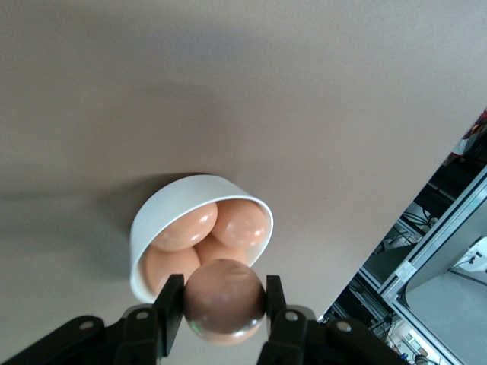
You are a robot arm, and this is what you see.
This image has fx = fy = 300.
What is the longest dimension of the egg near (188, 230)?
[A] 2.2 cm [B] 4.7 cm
[B] 4.7 cm
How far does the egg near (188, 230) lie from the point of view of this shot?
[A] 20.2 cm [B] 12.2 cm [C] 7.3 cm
[A] 20.2 cm
